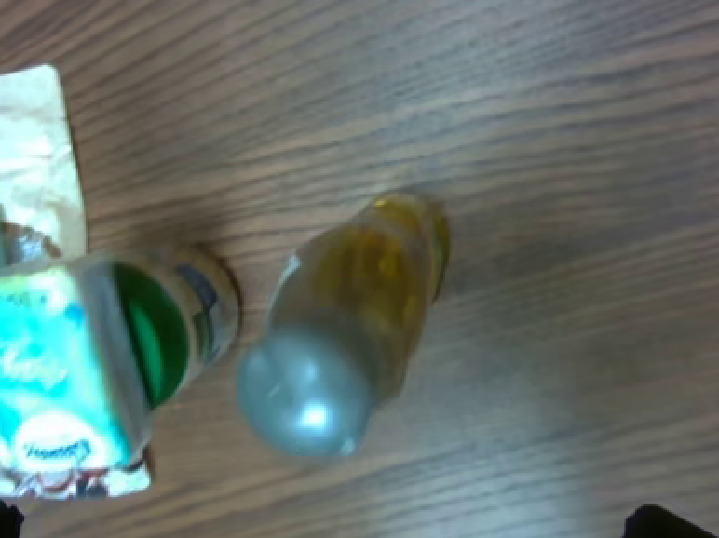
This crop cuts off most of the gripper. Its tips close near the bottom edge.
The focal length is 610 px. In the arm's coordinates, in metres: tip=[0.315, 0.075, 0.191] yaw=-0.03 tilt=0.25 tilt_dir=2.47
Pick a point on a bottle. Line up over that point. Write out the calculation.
Bottle: pixel (325, 363)
Going straight down, the gripper lands at: (369, 427)
Gap right in the image ≈ -0.009 m
Gap up in the image ≈ 0.015 m
Image right, in the arm's axes = (cos(yaw), sin(yaw)) = (cos(-0.03), sin(-0.03)) = (1.000, -0.030)
Image up, in the arm's axes = (-sin(yaw), cos(yaw)) = (0.030, 1.000)
Move = gap right · image right + gap up · image up = -0.009 · (1.000, -0.030) + 0.015 · (0.030, 1.000) = (-0.009, 0.015) m
Target = tip + move = (0.315, 0.075) + (-0.009, 0.015) = (0.306, 0.090) m
Distance to move = √((-0.009)² + 0.015²) = 0.017 m
Already lined up (within 0.02 m)? 0.017 < 0.02, so yes
